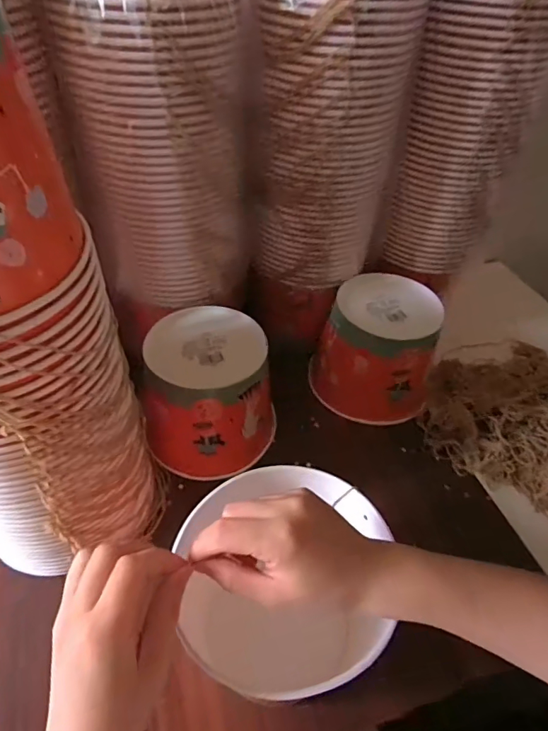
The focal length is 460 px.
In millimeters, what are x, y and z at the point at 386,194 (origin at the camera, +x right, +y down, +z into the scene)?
(136, -206, 553)

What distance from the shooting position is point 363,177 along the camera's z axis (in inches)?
19.55

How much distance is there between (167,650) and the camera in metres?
0.259

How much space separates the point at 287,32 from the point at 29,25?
0.661 ft

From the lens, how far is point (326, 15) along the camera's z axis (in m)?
0.378

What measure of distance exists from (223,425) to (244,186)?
0.265 meters

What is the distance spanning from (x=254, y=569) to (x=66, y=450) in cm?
16.2

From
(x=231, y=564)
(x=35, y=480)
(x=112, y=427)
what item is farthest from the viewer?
(x=112, y=427)

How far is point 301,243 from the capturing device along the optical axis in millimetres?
533

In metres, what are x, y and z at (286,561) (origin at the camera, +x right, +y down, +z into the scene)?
(0.007, 0.108, 0.249)

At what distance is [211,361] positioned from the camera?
1.592 feet

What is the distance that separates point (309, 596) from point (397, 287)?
42.0 cm

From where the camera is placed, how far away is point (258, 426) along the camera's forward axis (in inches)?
21.01

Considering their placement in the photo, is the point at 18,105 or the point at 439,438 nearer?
the point at 18,105

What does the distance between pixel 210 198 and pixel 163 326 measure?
146 millimetres

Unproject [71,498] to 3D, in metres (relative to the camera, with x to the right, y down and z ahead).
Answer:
(-0.162, 0.106, 0.364)

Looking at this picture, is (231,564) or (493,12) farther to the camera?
(493,12)

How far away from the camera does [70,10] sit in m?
0.337

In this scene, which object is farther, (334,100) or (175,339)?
(175,339)

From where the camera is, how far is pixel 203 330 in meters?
0.517

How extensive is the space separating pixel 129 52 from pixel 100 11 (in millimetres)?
29

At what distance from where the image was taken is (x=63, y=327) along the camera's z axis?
28.2 cm

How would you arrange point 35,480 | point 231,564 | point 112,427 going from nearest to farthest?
point 231,564 → point 35,480 → point 112,427
